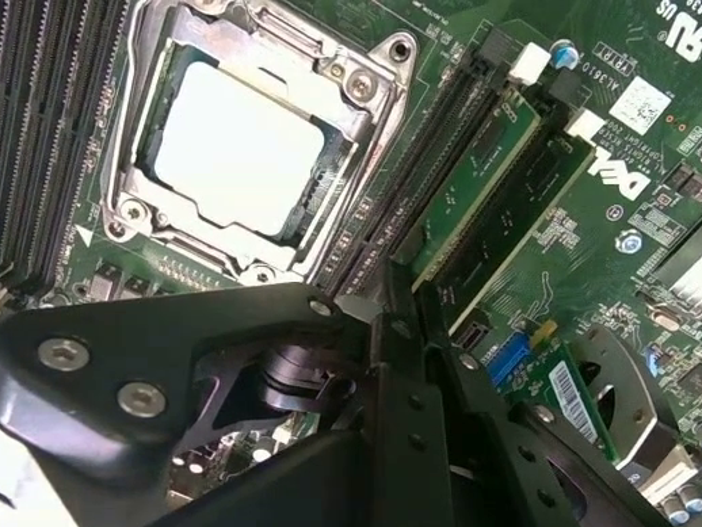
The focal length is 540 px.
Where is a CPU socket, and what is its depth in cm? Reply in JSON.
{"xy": [248, 144], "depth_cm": 15.8}
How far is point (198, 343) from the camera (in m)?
0.089
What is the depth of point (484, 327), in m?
0.184
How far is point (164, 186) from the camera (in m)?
0.168
